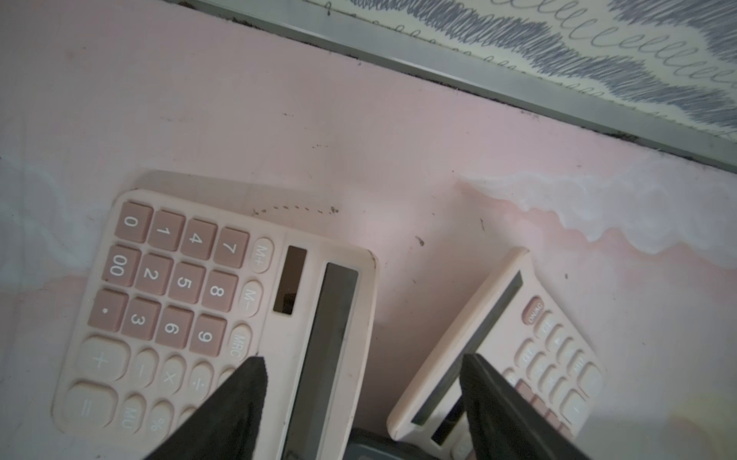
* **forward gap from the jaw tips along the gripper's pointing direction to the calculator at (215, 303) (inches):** 1.6
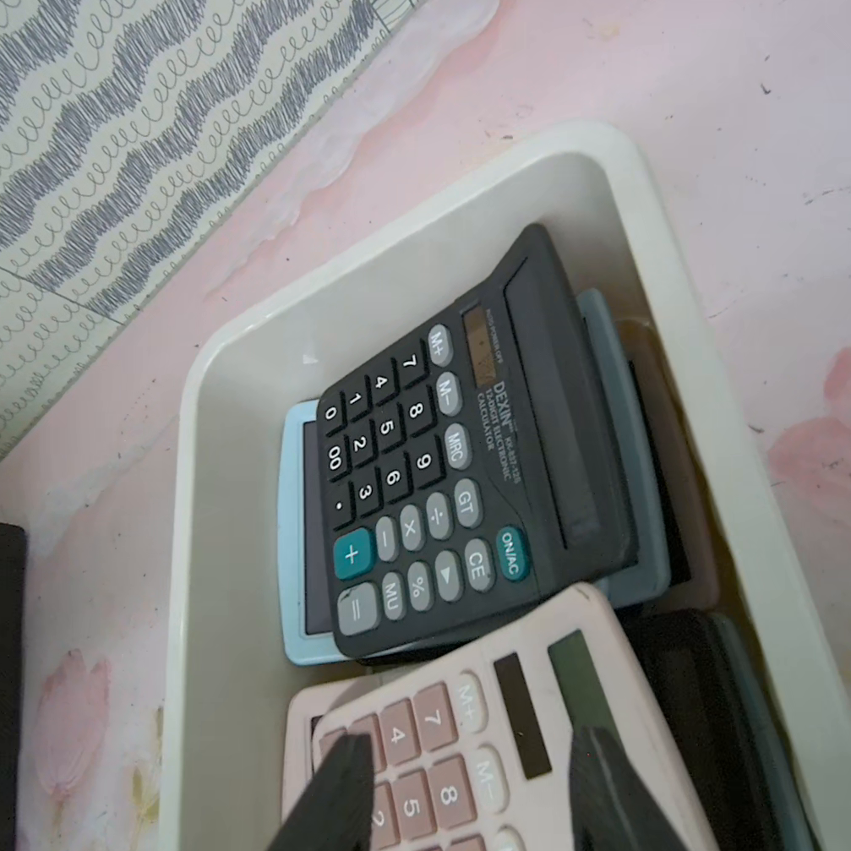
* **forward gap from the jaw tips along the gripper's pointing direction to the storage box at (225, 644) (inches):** 4.2
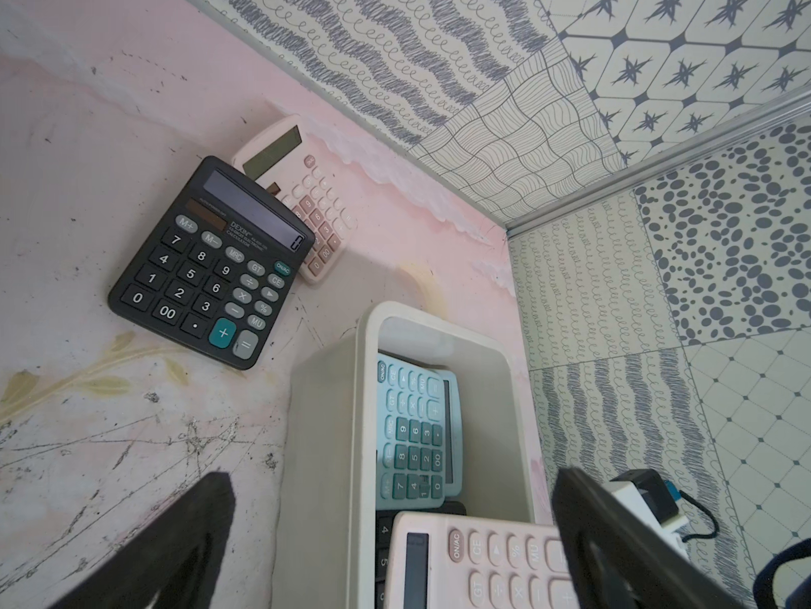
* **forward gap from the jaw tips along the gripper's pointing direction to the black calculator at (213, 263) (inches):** 8.4
